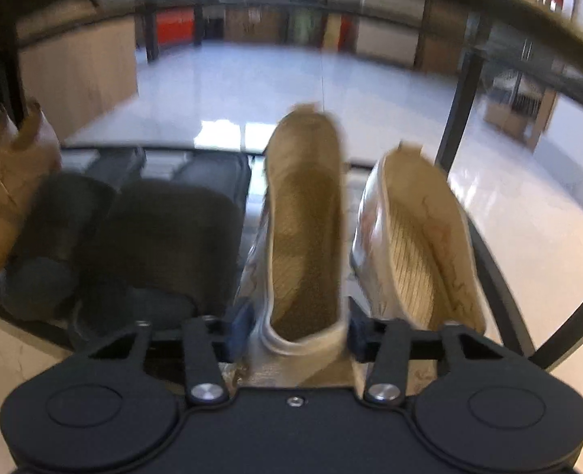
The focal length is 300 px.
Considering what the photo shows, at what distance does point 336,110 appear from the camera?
757 mm

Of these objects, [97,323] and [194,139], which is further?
[194,139]

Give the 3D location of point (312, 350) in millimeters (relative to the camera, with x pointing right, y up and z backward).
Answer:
(7, -39, -99)

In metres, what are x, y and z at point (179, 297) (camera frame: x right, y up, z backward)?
(-0.071, -0.039, -0.182)

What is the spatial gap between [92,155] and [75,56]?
1.072 feet

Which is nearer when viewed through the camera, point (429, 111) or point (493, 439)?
point (493, 439)

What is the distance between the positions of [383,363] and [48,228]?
253 millimetres

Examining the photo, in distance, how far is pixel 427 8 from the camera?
5.201 feet

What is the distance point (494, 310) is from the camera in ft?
0.733

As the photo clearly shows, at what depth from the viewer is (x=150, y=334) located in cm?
7.7

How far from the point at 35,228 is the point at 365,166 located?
37.8cm

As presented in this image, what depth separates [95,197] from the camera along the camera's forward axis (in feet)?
0.746

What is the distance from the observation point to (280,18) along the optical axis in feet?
6.632

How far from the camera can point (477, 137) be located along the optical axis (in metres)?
0.794

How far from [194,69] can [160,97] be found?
46.3 cm

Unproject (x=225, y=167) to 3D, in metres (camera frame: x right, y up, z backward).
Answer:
(-0.070, 0.074, -0.313)

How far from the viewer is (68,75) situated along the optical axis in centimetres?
45.8

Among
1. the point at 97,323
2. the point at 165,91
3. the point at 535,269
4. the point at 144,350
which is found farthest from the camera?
the point at 165,91

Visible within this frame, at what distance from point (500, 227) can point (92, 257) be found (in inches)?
21.49

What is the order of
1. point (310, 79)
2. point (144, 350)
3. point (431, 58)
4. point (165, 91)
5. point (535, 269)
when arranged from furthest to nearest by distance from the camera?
point (431, 58) > point (310, 79) > point (165, 91) > point (535, 269) > point (144, 350)

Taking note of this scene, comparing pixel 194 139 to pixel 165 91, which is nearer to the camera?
pixel 194 139

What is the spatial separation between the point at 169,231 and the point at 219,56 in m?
1.645

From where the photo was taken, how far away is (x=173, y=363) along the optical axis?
0.070 m
